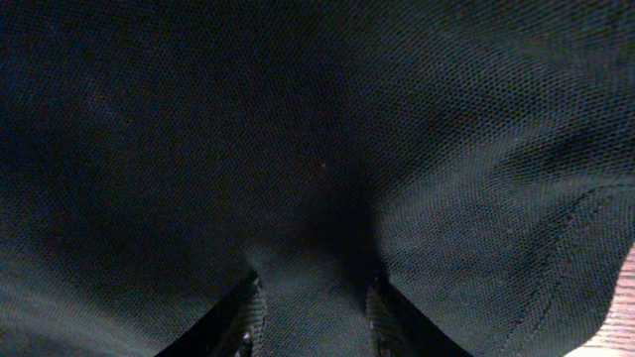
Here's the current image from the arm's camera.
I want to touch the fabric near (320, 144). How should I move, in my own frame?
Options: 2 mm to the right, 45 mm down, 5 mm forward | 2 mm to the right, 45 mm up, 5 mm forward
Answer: 2 mm to the right, 45 mm up, 5 mm forward
